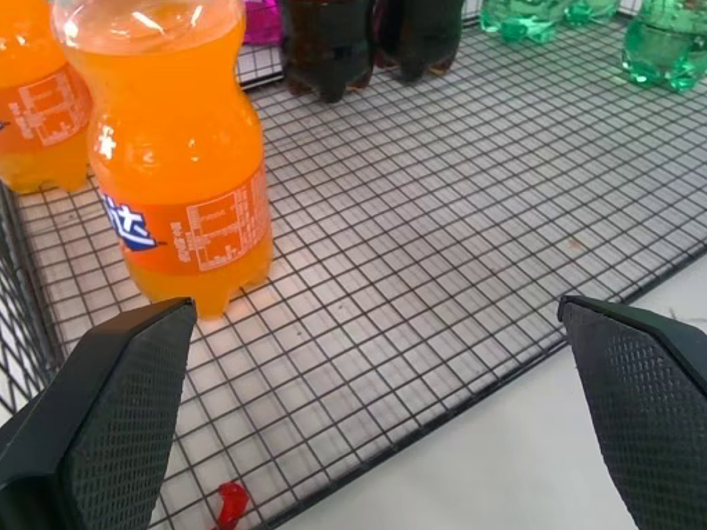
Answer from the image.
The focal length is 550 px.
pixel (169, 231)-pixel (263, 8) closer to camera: Pixel (169, 231)
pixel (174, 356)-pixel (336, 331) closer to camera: Pixel (174, 356)
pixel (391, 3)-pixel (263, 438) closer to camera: Pixel (263, 438)
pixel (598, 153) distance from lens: 32.4 centimetres
